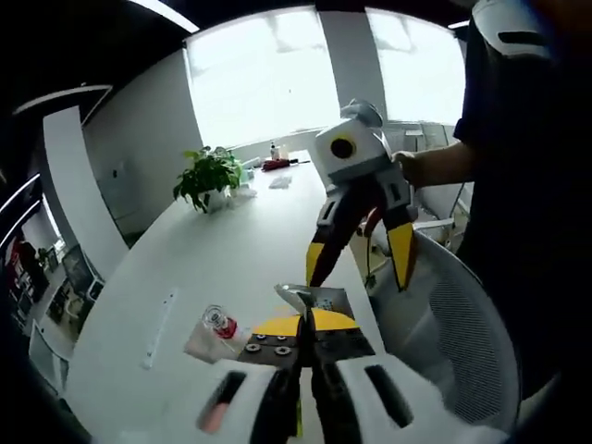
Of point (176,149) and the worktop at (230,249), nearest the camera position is the worktop at (230,249).
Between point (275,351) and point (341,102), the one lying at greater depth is point (341,102).
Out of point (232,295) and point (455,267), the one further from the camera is point (232,295).
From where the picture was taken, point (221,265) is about 61.0 centimeters away.
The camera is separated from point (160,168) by 218.3 centimeters.
